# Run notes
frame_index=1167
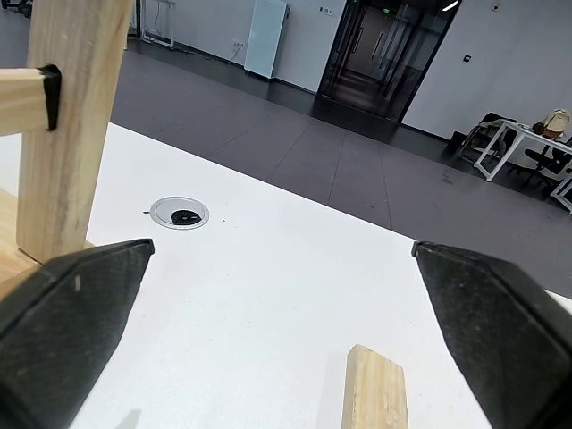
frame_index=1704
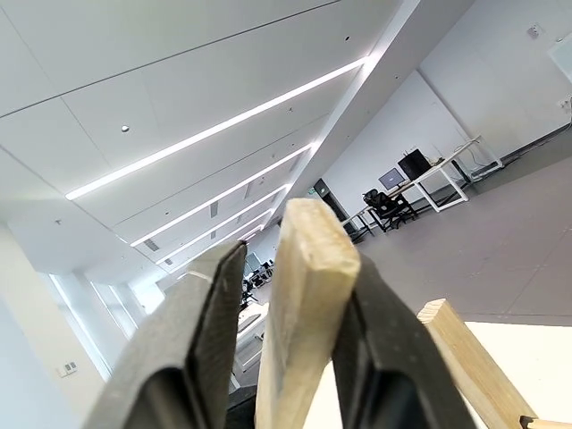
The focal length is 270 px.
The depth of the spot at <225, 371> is 3 inches.
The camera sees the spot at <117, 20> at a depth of 61 inches.
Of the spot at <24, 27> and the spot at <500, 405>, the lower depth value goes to the spot at <500, 405>.
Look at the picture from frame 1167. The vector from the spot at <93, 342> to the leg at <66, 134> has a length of 5 inches.
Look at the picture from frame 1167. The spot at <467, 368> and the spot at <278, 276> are 8 inches apart.
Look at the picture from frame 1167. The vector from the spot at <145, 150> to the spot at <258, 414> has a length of 14 inches.
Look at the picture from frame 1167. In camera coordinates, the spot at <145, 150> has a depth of 15 inches.
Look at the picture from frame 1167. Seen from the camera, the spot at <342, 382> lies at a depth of 8 inches.
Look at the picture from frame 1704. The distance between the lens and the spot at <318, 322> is 3 inches.
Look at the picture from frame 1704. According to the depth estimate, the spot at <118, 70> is 71 inches from the camera.
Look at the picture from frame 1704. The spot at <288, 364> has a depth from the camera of 3 inches.
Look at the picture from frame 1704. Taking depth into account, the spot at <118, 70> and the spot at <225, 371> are 92 inches apart.
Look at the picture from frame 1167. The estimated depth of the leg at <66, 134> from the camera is 5 inches.
